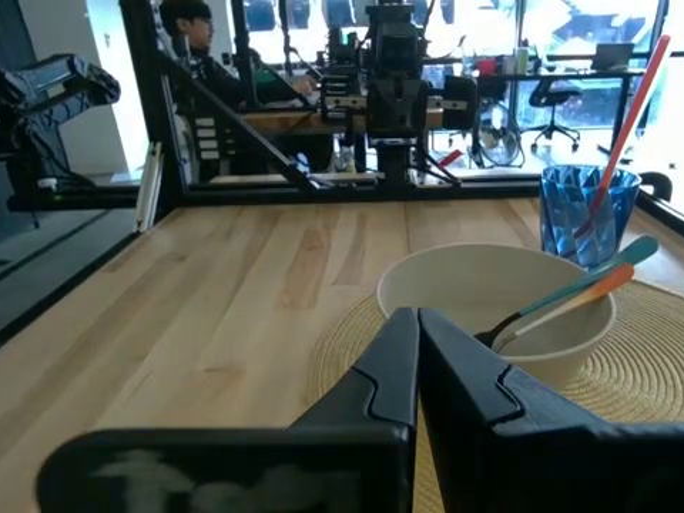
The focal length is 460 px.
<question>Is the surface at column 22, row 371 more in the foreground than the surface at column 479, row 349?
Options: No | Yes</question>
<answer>No</answer>
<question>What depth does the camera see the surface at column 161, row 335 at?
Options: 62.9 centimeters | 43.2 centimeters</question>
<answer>43.2 centimeters</answer>
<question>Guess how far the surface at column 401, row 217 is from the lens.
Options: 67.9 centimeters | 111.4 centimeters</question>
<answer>67.9 centimeters</answer>
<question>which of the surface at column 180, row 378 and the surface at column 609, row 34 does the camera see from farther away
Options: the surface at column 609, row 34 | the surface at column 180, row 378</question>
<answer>the surface at column 609, row 34</answer>
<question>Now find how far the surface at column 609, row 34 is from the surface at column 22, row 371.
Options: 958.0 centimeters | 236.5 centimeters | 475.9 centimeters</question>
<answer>475.9 centimeters</answer>
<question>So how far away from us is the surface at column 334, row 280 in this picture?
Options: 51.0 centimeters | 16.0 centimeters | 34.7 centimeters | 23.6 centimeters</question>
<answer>51.0 centimeters</answer>
